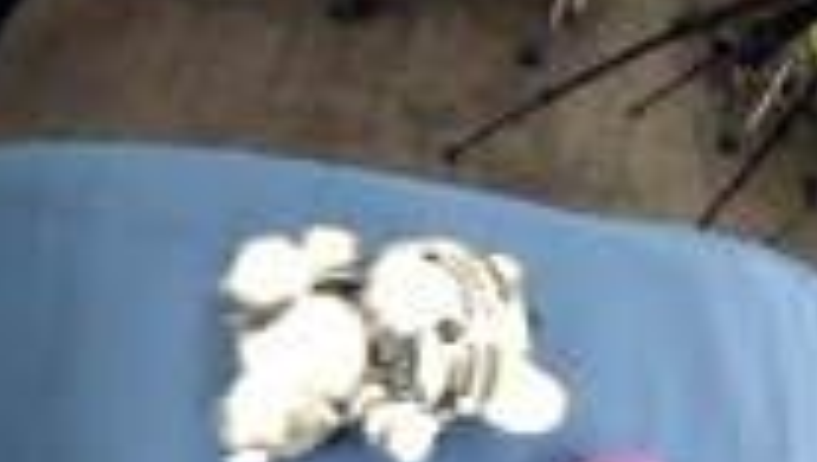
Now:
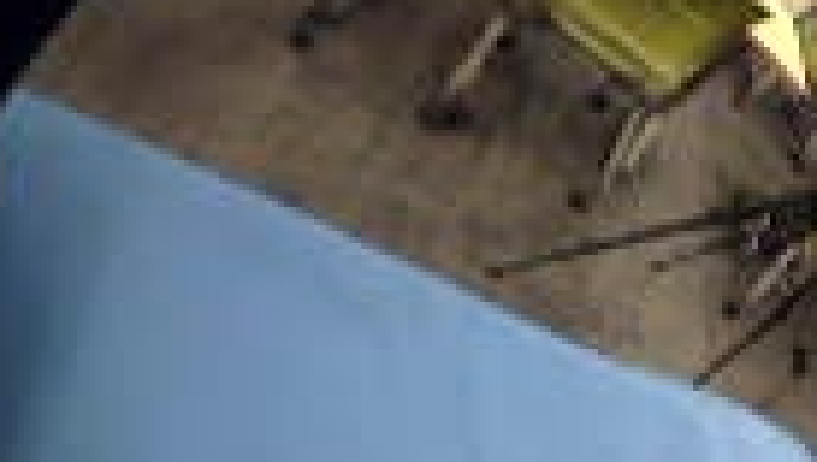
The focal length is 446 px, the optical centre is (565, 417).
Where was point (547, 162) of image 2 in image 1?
[485, 26]
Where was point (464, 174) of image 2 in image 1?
[394, 60]
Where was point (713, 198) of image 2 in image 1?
[681, 18]
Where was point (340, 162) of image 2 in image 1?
[250, 87]
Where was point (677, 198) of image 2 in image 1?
[642, 27]
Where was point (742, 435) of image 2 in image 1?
[762, 281]
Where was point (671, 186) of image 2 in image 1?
[634, 19]
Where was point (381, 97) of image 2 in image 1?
[283, 7]
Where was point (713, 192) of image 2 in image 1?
[682, 15]
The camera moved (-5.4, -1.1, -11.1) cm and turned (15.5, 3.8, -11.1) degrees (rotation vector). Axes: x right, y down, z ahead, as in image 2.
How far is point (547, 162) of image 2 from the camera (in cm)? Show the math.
In image 1: (485, 26)
Lens distortion: too large to triangulate
Depth ~ 141.3 cm
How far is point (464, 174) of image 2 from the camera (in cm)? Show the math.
In image 1: (394, 60)
Lens distortion: too large to triangulate
Depth ~ 122.5 cm
